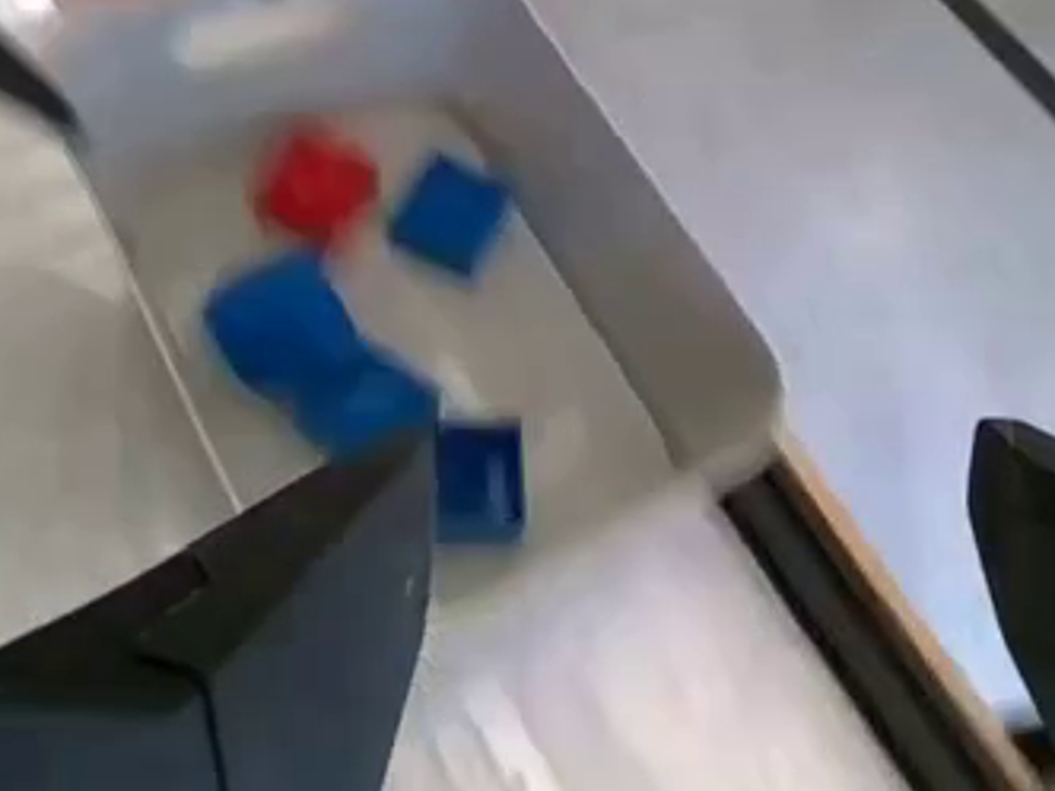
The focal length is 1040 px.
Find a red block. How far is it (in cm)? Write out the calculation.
Location: (319, 176)
Opposite edges: (276, 224), (354, 145)
Span in pixels = √((354 − 276)² + (224 − 145)²) = 111 px
Actual span ≈ 3.6 cm
Distance from the camera = focal length × actual span / span in pixels = 1040 × 3.6 / 111 = 33.7 cm
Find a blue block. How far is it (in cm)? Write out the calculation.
Location: (446, 223)
Opposite edges: (408, 193), (493, 236)
Span in pixels = √((493 − 408)² + (236 − 193)²) = 95 px
Actual span ≈ 3.2 cm
Distance from the camera = focal length × actual span / span in pixels = 1040 × 3.2 / 95 = 35.0 cm
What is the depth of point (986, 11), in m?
1.70
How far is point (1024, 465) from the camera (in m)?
0.09
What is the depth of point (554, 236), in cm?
35.0
